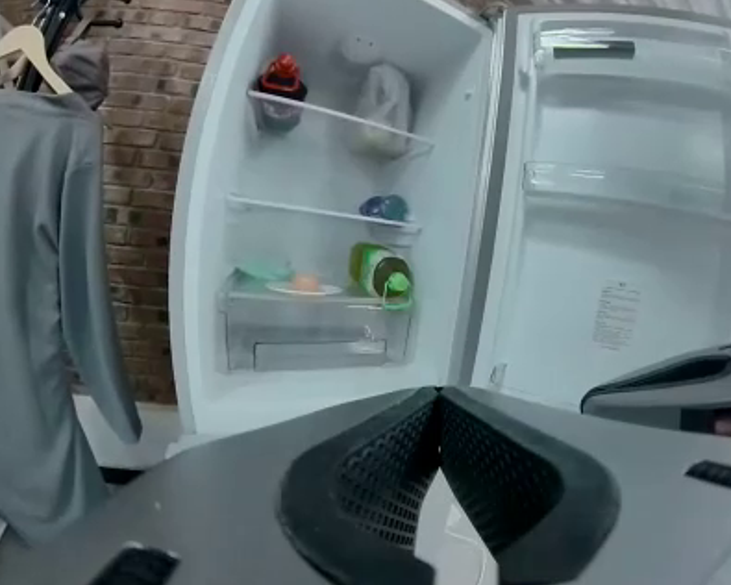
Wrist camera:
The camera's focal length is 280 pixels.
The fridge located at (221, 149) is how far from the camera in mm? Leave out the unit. 386
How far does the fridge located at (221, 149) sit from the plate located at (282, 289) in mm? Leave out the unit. 271
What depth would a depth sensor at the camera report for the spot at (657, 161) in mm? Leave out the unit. 229
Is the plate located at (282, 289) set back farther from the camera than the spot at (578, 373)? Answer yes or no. yes
